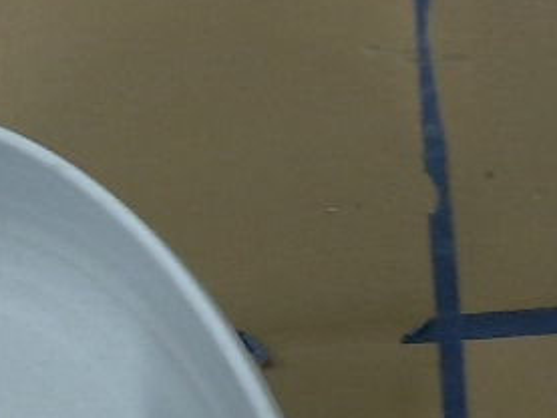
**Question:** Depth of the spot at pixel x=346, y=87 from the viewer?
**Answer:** 0.39 m

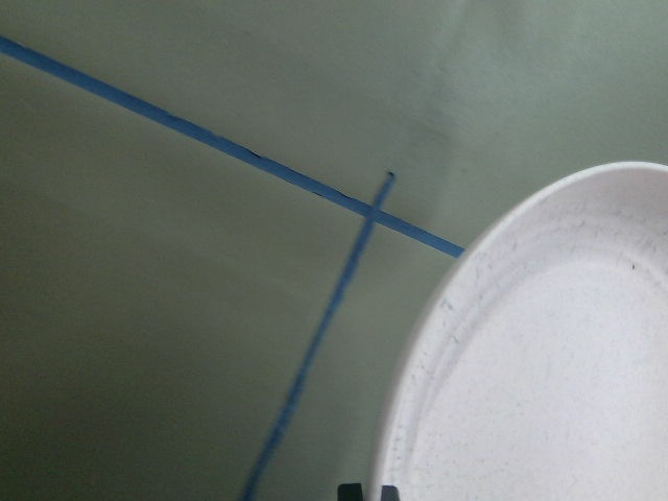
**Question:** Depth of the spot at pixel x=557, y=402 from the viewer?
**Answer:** 0.20 m

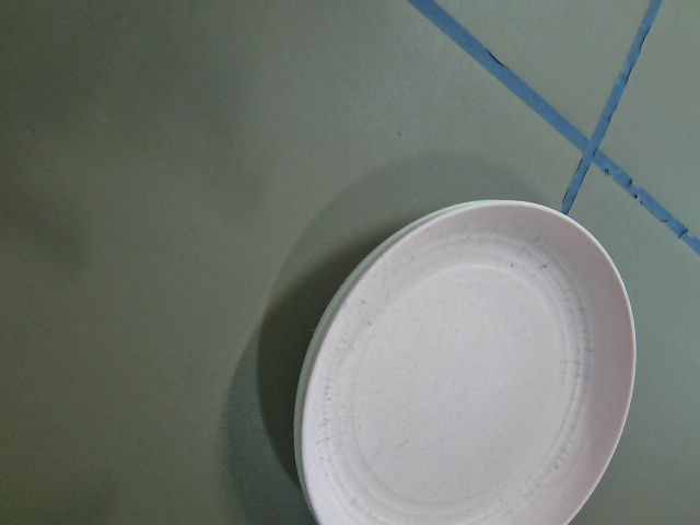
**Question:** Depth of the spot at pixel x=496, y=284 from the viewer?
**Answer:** 0.31 m

